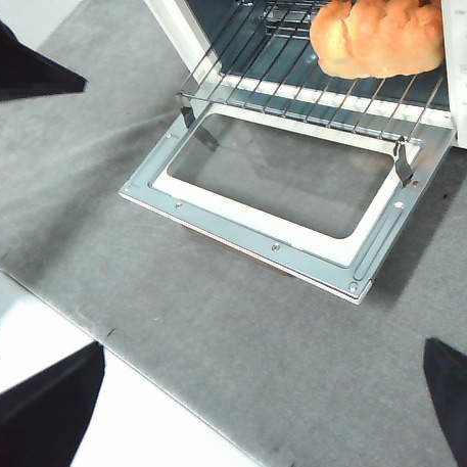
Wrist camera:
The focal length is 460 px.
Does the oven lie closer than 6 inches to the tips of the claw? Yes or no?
no
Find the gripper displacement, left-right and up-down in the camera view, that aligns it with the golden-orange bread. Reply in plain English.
Aiming the tool tip at the golden-orange bread without moving forward requires 3.1 inches right and 3.5 inches up.
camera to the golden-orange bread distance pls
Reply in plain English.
Looking through the camera, the golden-orange bread is about 13.3 inches away.
